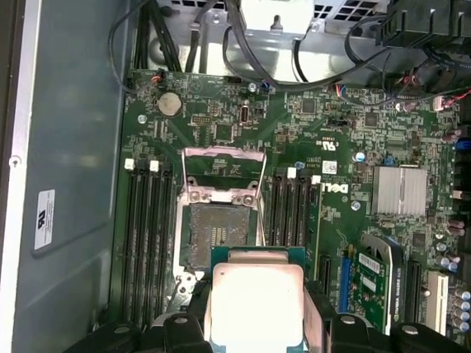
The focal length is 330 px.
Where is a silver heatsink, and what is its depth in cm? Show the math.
Position in the image: (400, 187)
Edges: (373, 190), (426, 192)
Size in pixels = √((426 − 373)² + (192 − 190)²) = 53 px
Actual size ≈ 4.7 cm
Distance = focal length × actual size ÷ size in pixels = 330 × 4.7 ÷ 53 = 29.3 cm
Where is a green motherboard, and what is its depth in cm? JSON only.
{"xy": [325, 144], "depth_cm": 29.4}
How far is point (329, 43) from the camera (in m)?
0.31
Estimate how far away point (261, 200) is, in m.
0.29
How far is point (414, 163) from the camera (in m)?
0.29
